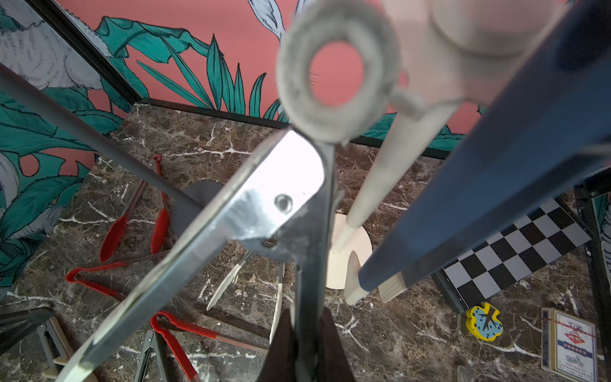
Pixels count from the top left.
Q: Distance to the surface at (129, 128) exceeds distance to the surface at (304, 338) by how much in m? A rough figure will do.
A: 0.53 m.
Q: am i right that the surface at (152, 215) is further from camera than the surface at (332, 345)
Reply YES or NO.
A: YES.
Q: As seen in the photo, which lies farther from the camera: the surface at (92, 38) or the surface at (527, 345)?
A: The surface at (92, 38).
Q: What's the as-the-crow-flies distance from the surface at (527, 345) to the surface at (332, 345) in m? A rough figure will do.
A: 0.50 m.
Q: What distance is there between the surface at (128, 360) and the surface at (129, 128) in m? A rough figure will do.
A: 0.53 m.
